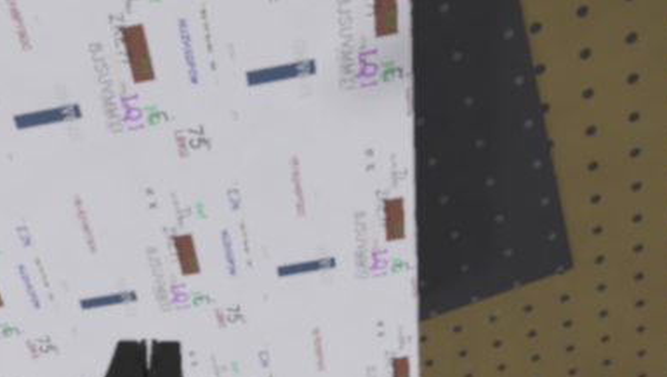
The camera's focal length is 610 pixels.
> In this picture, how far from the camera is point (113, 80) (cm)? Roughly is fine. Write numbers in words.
sixteen centimetres
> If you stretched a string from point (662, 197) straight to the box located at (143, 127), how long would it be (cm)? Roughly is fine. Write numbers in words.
twenty-two centimetres
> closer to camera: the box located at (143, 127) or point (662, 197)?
the box located at (143, 127)
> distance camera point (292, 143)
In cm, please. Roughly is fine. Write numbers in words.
eighteen centimetres
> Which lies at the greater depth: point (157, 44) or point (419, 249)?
point (419, 249)
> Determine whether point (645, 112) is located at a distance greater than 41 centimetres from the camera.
nope
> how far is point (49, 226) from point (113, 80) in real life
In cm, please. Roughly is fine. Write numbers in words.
five centimetres
